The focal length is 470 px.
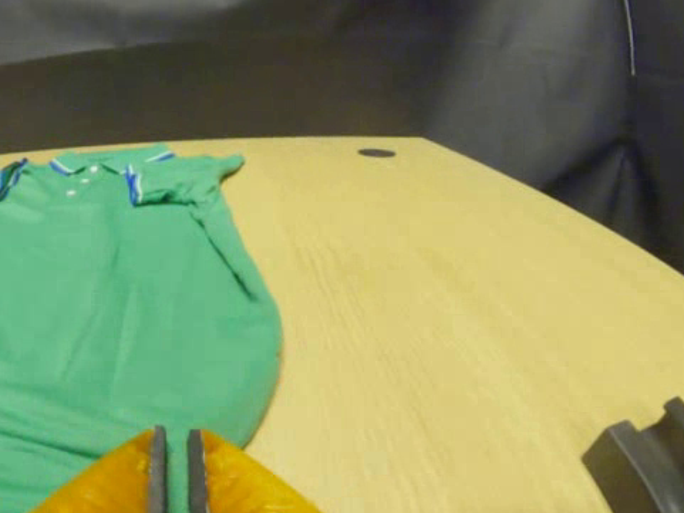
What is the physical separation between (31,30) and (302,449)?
2.574ft

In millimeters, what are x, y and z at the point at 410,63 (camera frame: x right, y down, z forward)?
(138, -359, 704)

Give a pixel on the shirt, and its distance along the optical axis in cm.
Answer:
[40,321], 21.9 cm

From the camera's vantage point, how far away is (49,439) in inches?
5.59

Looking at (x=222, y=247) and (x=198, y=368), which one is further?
(x=222, y=247)

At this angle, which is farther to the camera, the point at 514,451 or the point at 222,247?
the point at 222,247

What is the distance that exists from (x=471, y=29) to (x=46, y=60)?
2.361 ft

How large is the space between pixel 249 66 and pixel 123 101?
8.65 inches

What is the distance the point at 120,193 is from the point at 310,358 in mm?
319

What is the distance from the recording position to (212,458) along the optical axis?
0.119 m

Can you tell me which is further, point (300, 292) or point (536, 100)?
point (536, 100)

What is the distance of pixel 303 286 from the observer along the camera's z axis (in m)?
0.294

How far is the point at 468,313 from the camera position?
0.920 ft

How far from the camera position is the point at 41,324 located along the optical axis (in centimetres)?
21.7

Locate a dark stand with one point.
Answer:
(659, 471)

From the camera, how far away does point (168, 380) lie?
0.646 feet

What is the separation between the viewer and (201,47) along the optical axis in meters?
0.617

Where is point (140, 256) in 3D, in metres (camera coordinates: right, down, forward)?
(-0.147, 0.000, 0.308)

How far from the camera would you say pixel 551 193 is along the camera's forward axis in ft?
2.537
